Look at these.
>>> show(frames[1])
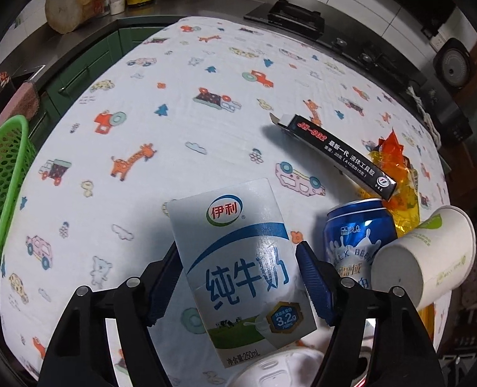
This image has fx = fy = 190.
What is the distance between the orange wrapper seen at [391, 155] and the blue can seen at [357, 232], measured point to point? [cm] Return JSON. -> {"estimate_cm": 14.3}
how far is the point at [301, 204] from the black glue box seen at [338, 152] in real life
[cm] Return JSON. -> {"estimate_cm": 5.9}
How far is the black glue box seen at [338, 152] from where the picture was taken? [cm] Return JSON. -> {"estimate_cm": 13.9}
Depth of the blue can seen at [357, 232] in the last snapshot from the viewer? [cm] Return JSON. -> {"estimate_cm": 11.4}
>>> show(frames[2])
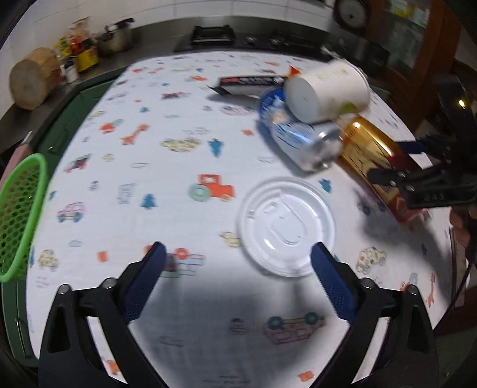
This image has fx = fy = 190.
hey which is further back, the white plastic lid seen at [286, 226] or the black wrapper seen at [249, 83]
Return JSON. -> {"estimate": "black wrapper"}
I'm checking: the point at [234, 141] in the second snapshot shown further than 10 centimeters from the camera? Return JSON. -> {"estimate": true}
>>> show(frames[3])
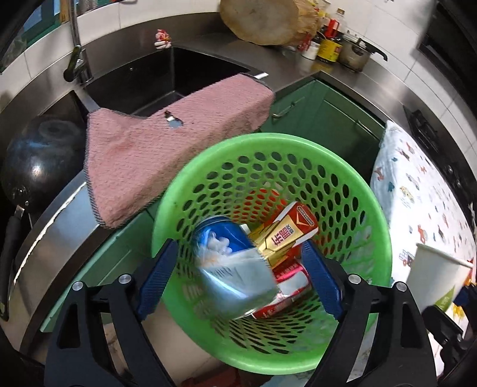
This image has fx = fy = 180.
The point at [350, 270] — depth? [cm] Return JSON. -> {"estimate_cm": 21.0}
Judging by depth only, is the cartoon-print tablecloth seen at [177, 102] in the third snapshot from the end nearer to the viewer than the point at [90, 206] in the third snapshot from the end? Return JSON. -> {"estimate": false}
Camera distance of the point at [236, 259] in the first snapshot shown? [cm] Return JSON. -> {"estimate_cm": 9.6}
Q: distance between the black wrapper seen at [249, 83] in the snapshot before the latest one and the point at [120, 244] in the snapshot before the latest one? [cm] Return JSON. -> {"estimate_cm": 25.8}
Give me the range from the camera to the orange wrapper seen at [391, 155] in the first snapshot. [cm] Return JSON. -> {"estimate_cm": 17.7}
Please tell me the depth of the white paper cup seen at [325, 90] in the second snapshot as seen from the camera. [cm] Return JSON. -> {"estimate_cm": 13.9}
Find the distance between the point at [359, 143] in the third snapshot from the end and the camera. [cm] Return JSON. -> {"estimate_cm": 22.2}
